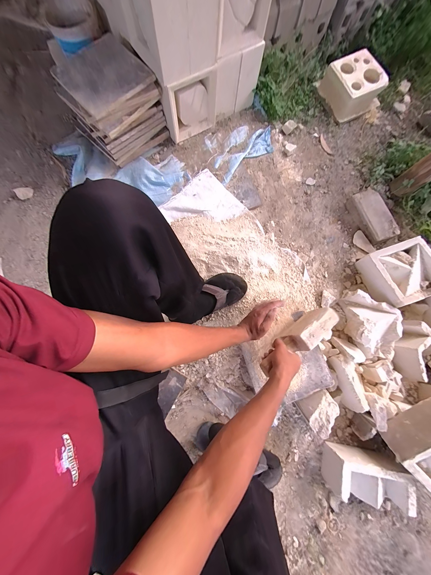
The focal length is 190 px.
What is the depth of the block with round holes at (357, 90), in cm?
92.6
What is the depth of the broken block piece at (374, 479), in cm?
55.9
